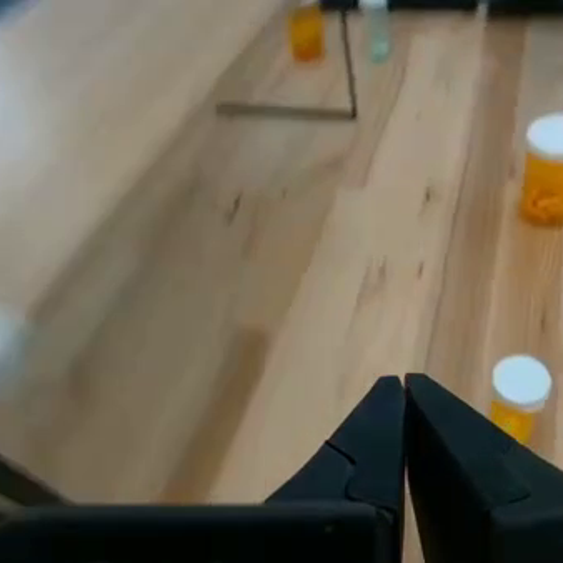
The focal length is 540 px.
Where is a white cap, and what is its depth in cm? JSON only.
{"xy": [520, 373], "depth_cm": 25.2}
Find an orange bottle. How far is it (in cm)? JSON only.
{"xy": [305, 55], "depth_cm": 58.8}
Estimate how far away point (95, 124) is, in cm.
26.8
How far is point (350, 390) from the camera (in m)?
0.327
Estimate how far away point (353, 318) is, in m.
0.360
